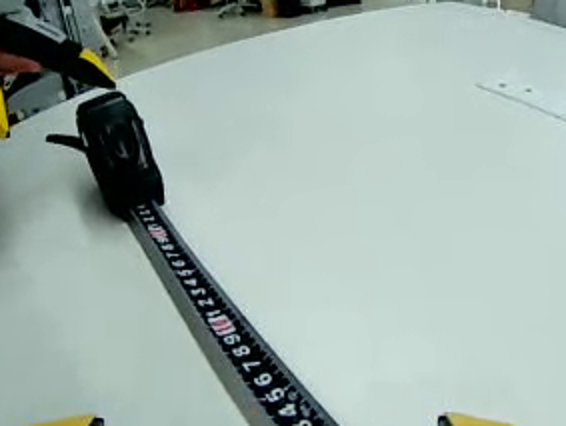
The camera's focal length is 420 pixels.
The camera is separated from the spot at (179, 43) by 364 cm.
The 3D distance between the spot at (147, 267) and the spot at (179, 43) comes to 384 cm.
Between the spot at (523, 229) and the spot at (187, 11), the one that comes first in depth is the spot at (523, 229).
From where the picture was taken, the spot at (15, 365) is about 20 cm away.
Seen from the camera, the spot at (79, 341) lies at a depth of 21 cm.
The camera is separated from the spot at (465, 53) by 57 cm.
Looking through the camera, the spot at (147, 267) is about 26 cm away.
